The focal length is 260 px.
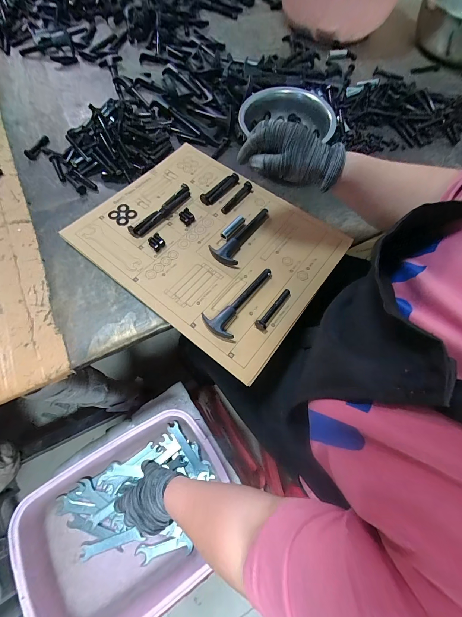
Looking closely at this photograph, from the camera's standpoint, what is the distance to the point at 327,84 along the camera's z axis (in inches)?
24.35

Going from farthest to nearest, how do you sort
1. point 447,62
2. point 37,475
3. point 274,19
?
point 37,475
point 274,19
point 447,62

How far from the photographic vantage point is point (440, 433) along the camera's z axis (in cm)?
13.4

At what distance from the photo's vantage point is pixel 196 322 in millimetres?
365

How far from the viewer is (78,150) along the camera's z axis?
0.487 m

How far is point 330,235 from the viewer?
17.48 inches

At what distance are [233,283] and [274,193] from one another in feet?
0.693

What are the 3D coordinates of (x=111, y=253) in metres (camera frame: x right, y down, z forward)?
(-0.189, -0.086, 0.409)

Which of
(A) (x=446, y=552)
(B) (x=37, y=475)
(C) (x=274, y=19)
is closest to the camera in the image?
(A) (x=446, y=552)

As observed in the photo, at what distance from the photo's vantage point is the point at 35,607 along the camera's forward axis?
1.207 ft

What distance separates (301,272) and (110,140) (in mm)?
439

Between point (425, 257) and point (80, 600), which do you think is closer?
point (425, 257)

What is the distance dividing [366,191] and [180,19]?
0.855 meters

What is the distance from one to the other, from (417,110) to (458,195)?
0.472m

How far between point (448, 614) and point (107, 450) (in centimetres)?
47.3

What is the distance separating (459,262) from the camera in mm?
198

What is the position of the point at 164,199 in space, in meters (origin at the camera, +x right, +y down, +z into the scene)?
(-0.120, -0.196, 0.467)

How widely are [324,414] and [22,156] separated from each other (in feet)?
2.291

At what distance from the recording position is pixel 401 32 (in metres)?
0.772

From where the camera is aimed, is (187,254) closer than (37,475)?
Yes

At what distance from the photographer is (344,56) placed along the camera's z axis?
0.710 meters

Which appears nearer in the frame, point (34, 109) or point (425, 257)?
point (425, 257)

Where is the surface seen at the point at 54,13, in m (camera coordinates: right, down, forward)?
(-0.492, -0.822, 0.722)
